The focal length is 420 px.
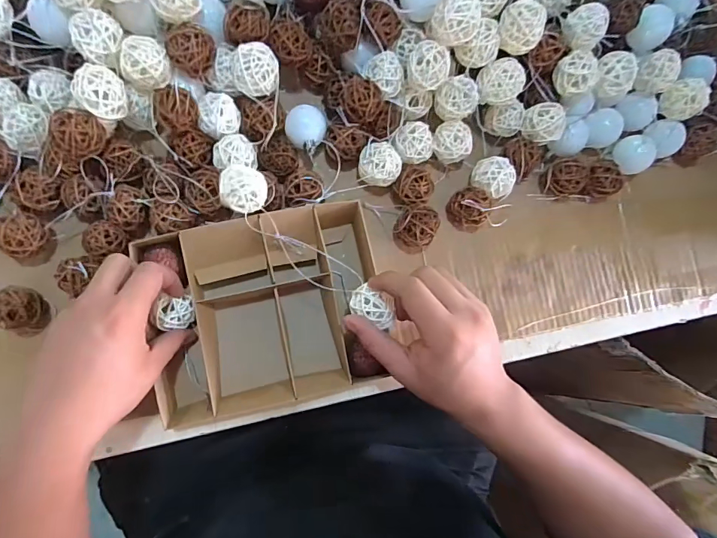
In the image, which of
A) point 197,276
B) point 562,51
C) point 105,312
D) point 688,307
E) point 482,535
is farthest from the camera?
point 688,307

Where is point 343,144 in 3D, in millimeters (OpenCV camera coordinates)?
(-16, -114, 405)

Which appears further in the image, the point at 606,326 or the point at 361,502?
the point at 606,326

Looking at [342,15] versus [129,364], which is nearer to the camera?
[129,364]

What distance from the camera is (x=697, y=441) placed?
121.9cm

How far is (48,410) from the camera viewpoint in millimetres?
257

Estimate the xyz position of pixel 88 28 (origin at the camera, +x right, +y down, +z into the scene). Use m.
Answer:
(-0.217, -0.190, 0.340)

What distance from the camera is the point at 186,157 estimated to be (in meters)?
0.373

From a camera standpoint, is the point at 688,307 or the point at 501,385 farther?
the point at 688,307

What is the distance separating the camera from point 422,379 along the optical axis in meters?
0.320

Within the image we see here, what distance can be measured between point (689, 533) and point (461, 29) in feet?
1.515

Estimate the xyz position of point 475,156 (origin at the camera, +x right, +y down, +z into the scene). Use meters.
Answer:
(0.120, -0.115, 0.461)

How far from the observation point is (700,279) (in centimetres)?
49.1

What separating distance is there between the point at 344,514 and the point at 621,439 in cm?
62.9

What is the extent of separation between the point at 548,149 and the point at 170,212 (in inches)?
15.24

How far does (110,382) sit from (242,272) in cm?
14.8

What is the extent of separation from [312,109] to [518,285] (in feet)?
0.891

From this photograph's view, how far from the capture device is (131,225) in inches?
14.59

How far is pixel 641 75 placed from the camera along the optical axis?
45.7 centimetres

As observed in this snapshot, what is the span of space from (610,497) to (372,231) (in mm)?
314

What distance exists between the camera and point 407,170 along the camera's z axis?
16.46 inches

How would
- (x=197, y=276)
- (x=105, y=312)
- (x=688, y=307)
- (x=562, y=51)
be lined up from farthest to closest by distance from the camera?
(x=688, y=307), (x=562, y=51), (x=197, y=276), (x=105, y=312)

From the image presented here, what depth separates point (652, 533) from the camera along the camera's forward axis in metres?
0.341
